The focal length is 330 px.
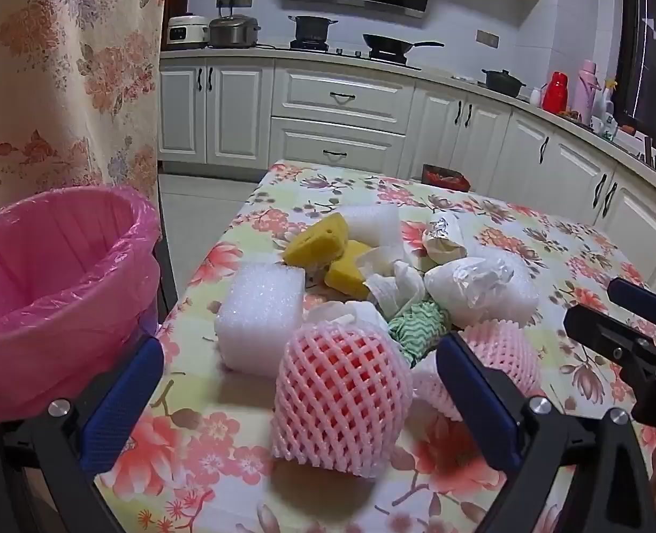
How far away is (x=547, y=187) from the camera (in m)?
1.19

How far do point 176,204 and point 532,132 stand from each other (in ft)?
6.14

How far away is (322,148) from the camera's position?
1.71 metres

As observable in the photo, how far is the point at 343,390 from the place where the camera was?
166mm

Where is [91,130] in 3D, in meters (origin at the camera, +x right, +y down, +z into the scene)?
(-0.344, -0.196, 0.361)

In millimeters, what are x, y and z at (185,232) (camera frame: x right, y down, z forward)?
(-647, -151, 1404)

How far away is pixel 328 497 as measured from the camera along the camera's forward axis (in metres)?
0.17

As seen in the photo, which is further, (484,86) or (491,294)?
(484,86)

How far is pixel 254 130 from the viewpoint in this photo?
166.0 cm

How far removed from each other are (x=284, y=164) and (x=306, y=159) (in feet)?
4.05

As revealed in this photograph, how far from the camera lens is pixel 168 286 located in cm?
81.7

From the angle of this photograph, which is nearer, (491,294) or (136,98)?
(491,294)

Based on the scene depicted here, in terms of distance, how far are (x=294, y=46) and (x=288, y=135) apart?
0.54 m

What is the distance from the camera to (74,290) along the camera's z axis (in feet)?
0.54

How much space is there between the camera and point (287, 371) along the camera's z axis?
18.0 cm

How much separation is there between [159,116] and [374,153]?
1269 mm

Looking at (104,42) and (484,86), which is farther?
(484,86)

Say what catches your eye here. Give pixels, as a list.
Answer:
- upright pink foam net (340, 396)
- floral curtain (8, 54)
- pink liner (45, 289)
